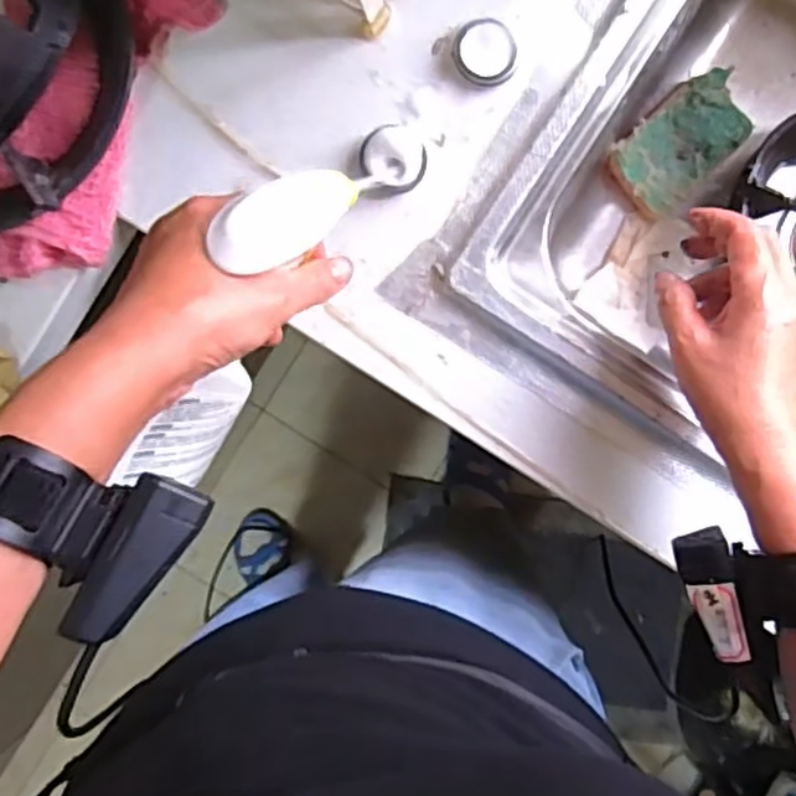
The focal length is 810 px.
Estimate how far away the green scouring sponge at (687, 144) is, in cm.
67.8
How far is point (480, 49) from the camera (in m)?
0.497
